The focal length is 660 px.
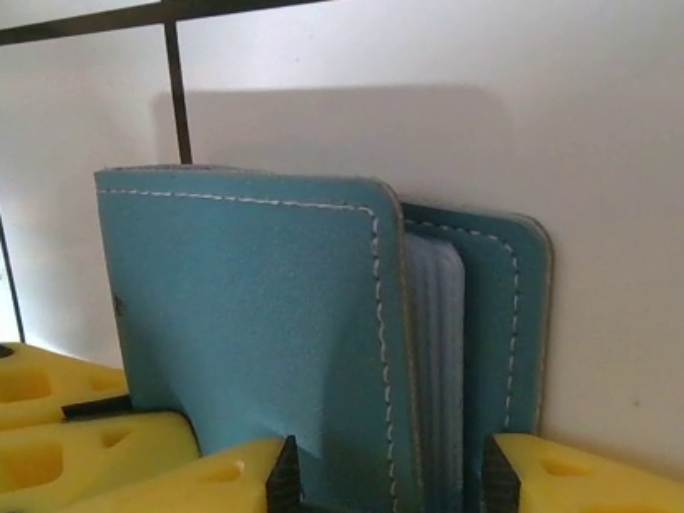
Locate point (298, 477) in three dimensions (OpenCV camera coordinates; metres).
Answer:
(-0.007, 0.034, 0.103)

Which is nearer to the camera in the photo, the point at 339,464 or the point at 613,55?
the point at 613,55

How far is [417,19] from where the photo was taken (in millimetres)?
88

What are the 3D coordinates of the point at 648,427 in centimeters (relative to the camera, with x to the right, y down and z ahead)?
(3.9, 2.2, 8.1)

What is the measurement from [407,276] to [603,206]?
0.026 meters

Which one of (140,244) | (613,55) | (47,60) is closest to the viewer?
(613,55)

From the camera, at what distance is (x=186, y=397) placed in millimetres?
122

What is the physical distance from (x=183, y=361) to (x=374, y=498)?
43mm

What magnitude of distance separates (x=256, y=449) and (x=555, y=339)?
4.2 centimetres

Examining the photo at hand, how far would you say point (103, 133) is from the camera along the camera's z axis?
0.149m

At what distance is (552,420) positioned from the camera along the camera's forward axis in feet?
0.297

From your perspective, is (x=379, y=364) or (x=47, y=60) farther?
(x=47, y=60)

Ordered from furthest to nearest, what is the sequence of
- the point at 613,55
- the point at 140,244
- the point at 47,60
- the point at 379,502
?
the point at 47,60 → the point at 140,244 → the point at 379,502 → the point at 613,55

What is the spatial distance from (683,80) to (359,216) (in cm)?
4.0

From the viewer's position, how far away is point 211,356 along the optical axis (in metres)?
0.112

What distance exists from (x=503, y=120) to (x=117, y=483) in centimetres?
8.5

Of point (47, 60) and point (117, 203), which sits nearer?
point (117, 203)

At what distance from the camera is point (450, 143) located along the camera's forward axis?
0.090m

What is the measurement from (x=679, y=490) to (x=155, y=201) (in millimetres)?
86

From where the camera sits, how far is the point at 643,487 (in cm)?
7.2

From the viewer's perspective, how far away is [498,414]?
92 mm

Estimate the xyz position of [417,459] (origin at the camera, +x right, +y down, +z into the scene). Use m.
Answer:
(0.010, 0.028, 0.090)

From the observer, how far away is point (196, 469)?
0.082m
